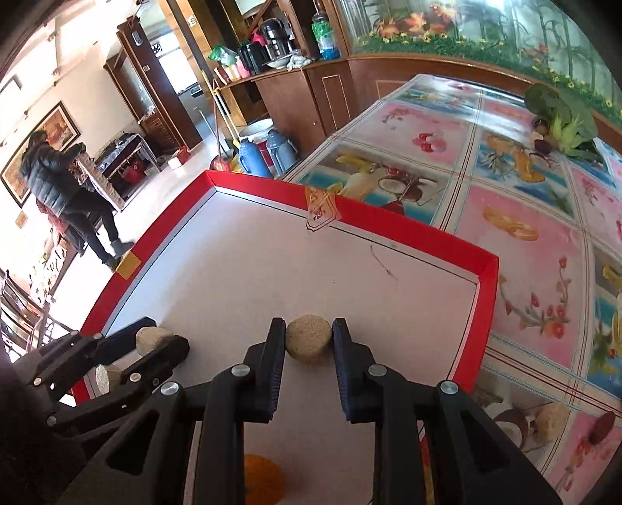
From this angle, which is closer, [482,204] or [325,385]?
[325,385]

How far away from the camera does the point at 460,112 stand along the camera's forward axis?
252mm

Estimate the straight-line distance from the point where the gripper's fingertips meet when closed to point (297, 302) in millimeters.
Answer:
21

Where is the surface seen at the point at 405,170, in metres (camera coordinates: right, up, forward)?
(0.092, 0.088, 0.202)

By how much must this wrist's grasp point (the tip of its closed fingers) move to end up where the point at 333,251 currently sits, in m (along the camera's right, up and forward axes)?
(0.016, 0.044, 0.030)

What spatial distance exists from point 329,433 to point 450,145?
0.286m

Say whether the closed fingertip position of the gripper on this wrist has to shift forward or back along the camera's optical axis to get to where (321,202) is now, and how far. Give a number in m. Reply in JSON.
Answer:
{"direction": "forward", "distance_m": 0.030}

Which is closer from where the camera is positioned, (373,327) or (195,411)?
(195,411)

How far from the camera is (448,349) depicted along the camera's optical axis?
0.350ft

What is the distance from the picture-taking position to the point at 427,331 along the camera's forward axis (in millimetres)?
116

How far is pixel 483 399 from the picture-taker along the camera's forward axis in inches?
3.43

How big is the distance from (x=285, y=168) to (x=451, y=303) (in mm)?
1540

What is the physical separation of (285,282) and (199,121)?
4.261 meters

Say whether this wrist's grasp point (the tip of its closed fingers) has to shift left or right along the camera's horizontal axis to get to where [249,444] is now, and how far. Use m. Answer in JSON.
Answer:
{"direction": "left", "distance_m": 0.033}

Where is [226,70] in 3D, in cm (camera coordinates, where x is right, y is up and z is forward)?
(-58.4, 138.2, 122.5)

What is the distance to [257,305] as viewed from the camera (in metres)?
0.149

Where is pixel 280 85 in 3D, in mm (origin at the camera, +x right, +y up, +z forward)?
(-161, 1042, 1116)

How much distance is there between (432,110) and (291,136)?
4.598 feet

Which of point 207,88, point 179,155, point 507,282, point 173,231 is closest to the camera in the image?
point 507,282

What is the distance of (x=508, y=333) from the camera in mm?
102

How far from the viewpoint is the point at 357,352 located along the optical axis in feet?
0.302

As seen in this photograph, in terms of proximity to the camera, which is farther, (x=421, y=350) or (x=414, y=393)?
(x=421, y=350)

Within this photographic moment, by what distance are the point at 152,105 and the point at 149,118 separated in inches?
10.03

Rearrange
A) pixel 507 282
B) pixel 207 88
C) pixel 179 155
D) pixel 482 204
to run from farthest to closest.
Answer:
1. pixel 179 155
2. pixel 207 88
3. pixel 482 204
4. pixel 507 282

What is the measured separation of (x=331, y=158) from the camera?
0.227 m

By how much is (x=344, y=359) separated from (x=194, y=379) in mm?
102

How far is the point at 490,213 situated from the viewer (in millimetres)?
150
